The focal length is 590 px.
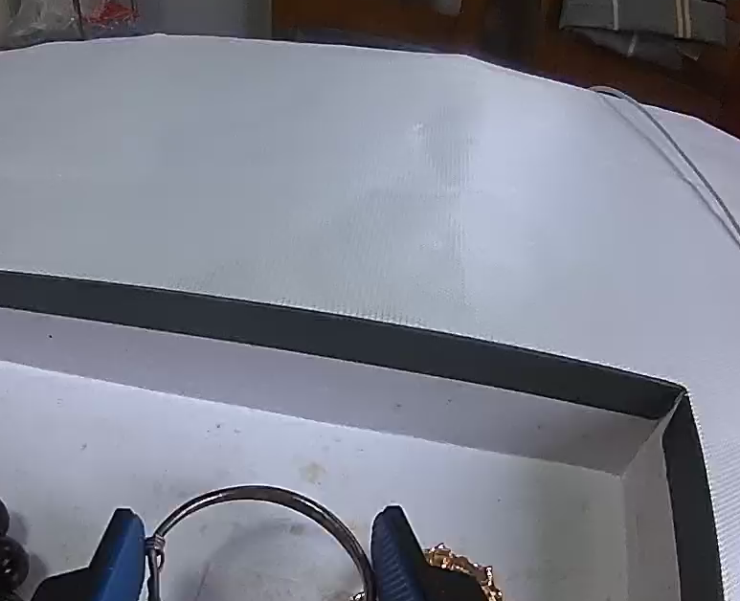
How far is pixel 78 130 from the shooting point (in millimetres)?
300

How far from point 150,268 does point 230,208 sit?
4.9cm

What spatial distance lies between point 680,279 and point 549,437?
0.14 metres

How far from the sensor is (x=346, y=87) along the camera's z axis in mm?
359

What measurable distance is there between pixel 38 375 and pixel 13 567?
73 millimetres

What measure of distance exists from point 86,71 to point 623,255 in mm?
370

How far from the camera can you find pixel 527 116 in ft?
1.16

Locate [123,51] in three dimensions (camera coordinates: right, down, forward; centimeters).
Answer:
(-18.1, -20.2, 40.3)

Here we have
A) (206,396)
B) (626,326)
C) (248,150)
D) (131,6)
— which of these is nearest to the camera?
(206,396)

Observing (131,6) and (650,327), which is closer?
(650,327)

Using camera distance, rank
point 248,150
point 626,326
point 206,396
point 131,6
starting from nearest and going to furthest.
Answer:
point 206,396 → point 626,326 → point 248,150 → point 131,6

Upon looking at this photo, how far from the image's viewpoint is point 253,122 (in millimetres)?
311

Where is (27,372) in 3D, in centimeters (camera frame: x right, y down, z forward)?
(-11.1, 2.2, 16.8)

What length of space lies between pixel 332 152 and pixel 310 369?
16.5 cm

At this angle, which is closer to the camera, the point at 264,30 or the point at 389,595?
the point at 389,595

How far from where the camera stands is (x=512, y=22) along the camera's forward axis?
0.97 m

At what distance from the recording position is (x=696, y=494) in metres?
0.12

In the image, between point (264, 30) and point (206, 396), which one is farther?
point (264, 30)

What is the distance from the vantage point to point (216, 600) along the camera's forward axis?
125 millimetres

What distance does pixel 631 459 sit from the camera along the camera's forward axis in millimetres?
162

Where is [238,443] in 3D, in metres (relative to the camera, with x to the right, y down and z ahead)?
(-0.037, 0.040, 0.160)

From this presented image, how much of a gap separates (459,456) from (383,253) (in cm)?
9.7

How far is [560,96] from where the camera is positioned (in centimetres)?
39.1
